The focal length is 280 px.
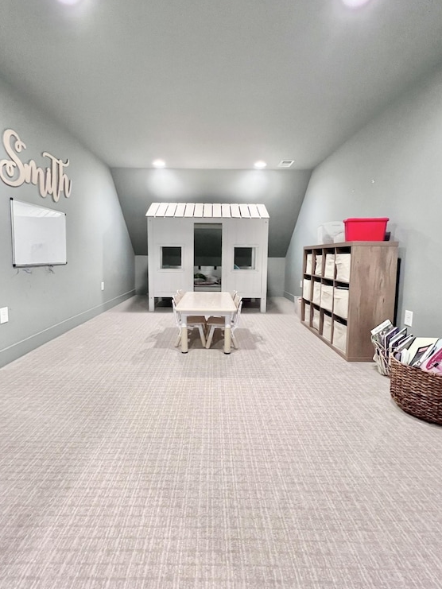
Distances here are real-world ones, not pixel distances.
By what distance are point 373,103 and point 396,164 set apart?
85cm

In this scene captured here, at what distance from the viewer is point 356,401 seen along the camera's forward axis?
2472mm

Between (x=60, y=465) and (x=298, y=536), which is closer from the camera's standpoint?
(x=298, y=536)

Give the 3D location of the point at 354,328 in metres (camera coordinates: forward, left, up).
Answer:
(3.31, -1.55, -0.38)

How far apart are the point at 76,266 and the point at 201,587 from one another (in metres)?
4.41

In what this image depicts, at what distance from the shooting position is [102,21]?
204 cm

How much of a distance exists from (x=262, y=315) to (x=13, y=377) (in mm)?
4327

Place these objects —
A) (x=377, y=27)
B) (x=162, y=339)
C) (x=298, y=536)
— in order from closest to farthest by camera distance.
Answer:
(x=298, y=536) → (x=377, y=27) → (x=162, y=339)

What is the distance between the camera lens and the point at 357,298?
128 inches

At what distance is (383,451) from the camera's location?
6.12ft

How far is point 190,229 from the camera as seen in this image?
6.02m

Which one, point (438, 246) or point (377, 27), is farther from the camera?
point (438, 246)

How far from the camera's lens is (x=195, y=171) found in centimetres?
605

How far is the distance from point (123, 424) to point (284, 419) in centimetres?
121

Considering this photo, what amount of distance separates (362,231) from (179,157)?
12.3 feet

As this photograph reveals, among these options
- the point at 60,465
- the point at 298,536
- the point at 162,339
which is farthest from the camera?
the point at 162,339

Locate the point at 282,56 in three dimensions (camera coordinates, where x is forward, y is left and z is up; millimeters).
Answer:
(2497, -576, 2249)

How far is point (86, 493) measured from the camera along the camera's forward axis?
1458 mm

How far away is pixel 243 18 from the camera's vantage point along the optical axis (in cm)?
205

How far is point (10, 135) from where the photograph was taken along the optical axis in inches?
112

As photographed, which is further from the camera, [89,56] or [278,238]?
[278,238]

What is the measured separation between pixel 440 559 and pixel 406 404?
1204 mm

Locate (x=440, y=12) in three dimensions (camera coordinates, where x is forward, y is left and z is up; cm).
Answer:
(204, -165, 214)
